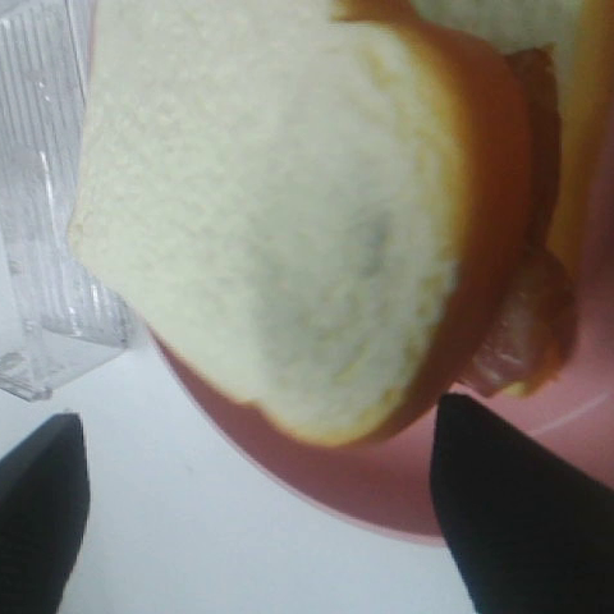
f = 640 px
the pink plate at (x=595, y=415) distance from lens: 146 mm
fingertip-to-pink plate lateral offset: Right 79 mm
